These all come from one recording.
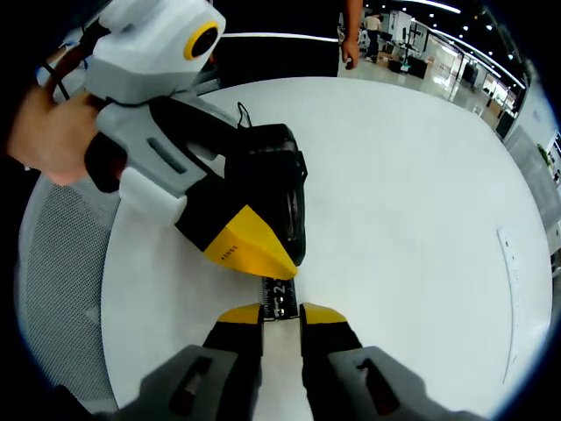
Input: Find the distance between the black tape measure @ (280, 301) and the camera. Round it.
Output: ~5 inches.
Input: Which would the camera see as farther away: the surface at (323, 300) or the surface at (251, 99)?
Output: The surface at (251, 99).
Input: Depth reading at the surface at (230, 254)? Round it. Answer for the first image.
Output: ~3 inches.
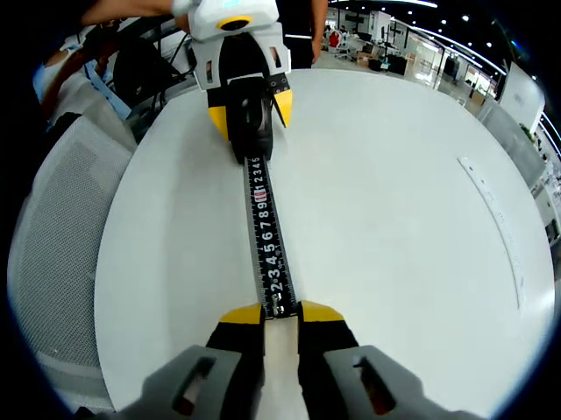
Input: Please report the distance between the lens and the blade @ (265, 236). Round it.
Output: ~5 inches.
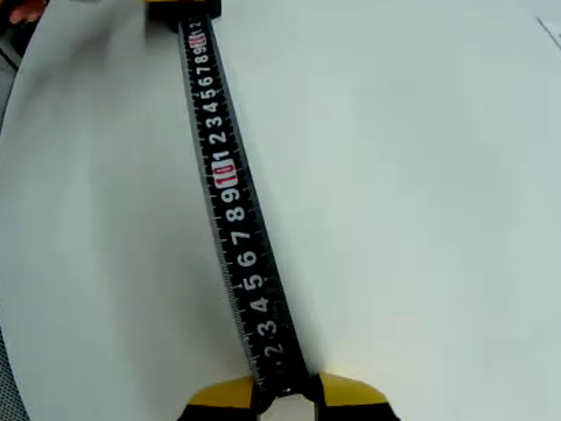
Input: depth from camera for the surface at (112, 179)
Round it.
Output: ~6 inches.
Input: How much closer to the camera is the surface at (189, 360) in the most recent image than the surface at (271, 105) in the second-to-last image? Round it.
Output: 2 inches.
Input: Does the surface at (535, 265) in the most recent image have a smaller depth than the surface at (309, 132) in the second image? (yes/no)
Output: Yes.
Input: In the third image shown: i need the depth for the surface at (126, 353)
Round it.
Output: ~5 inches.
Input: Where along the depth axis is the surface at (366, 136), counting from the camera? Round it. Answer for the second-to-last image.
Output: ~9 inches.
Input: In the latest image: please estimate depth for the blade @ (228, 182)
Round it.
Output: ~5 inches.
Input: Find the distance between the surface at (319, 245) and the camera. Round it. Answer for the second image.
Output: ~6 inches.
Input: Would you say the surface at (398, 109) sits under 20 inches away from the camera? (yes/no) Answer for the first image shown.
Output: Yes.
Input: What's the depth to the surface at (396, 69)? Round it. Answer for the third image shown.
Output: ~6 inches.
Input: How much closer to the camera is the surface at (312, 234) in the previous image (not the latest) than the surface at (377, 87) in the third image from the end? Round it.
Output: 7 inches.
